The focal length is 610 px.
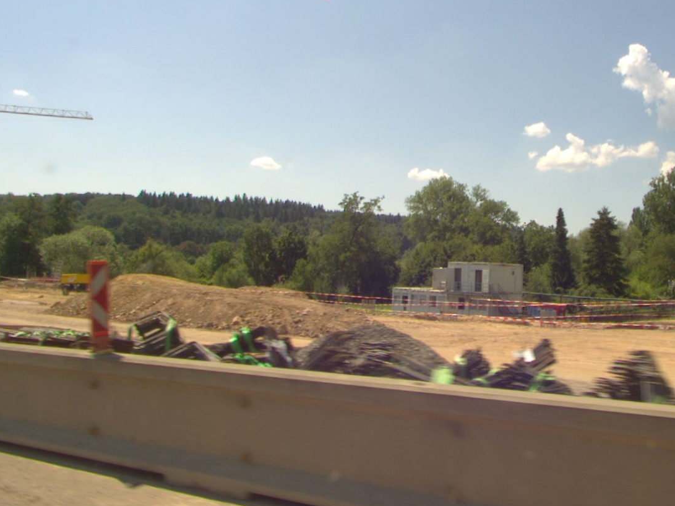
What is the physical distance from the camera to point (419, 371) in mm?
10283

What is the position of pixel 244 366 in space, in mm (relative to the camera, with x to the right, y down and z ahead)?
(-1274, 1534, 8806)

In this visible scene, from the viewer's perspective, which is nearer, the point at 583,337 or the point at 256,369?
the point at 256,369

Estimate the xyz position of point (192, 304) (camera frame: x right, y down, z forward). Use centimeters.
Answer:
(-546, 191, 2442)

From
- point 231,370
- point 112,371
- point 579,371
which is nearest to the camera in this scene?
point 112,371

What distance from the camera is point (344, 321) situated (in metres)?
21.4

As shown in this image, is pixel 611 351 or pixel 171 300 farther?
pixel 171 300

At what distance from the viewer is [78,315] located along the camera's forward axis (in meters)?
27.1

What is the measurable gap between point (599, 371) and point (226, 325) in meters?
13.3

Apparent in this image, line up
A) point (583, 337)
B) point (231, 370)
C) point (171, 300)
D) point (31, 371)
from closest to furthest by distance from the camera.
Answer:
point (31, 371) → point (231, 370) → point (583, 337) → point (171, 300)

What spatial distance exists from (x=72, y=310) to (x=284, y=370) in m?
22.9

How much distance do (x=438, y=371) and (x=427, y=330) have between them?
12.1 metres

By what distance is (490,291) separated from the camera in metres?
55.4

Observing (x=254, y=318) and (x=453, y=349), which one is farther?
(x=254, y=318)

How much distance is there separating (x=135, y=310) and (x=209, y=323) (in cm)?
491

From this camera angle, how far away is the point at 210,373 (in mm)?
7560

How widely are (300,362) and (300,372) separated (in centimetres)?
93

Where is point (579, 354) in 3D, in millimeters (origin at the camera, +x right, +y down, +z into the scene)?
(6597, 2660, 15825)

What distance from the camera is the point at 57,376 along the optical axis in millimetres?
5169

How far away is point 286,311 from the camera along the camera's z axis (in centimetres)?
2201

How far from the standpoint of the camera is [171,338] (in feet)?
28.5

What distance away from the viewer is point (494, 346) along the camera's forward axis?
57.4 feet

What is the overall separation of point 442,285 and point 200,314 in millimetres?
43662
